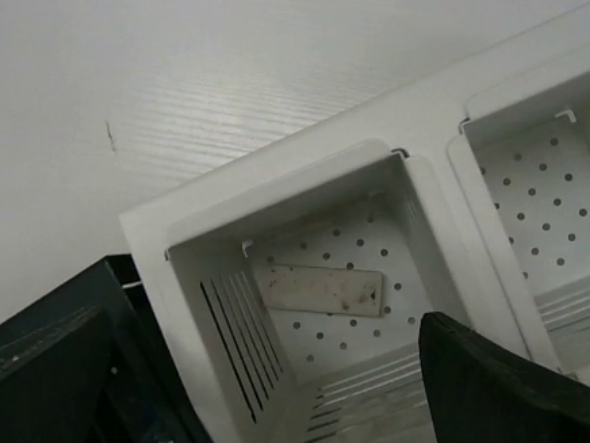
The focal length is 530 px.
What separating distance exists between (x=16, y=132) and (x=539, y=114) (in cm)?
26.8

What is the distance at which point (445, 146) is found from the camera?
5.76 inches

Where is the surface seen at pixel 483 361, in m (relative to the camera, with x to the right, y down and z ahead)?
(0.037, 0.027, 0.102)

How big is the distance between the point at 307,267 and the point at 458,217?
116 mm

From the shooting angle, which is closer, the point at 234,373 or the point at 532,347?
the point at 532,347

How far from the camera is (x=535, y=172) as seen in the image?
24.5cm

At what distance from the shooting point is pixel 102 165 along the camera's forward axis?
29.3 centimetres

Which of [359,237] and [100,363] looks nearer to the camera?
[100,363]

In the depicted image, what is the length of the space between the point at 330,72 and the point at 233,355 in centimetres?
16.5

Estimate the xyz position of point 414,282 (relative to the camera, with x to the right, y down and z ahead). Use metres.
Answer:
(0.056, 0.029, 0.247)

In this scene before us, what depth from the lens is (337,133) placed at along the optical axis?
150 mm

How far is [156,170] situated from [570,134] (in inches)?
8.08

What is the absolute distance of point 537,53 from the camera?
5.67 inches

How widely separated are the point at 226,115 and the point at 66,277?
0.127 metres

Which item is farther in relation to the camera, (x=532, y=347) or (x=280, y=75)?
(x=280, y=75)

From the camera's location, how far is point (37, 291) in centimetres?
29.5

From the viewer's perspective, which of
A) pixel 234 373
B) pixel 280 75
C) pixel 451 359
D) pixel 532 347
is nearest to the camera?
pixel 451 359

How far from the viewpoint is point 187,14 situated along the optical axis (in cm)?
28.9

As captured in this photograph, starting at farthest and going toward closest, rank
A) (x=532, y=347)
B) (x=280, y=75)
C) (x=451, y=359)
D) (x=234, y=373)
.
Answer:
(x=280, y=75) > (x=234, y=373) > (x=532, y=347) > (x=451, y=359)

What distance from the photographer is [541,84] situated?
0.470 ft

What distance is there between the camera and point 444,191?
14.6cm

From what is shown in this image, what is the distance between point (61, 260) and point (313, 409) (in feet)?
0.579

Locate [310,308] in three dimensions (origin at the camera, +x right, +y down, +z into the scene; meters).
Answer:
(0.007, 0.042, 0.251)
